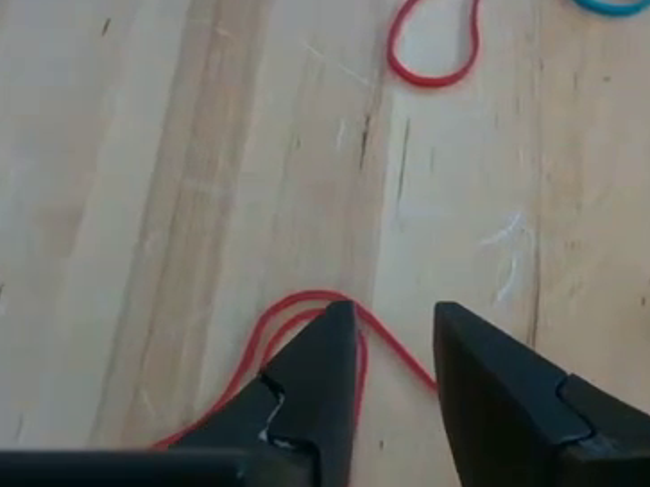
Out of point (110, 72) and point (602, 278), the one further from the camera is point (110, 72).
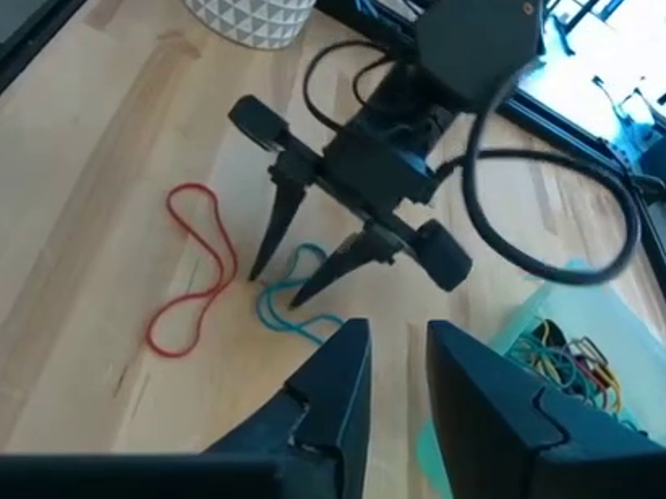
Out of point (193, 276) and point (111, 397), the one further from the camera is point (193, 276).
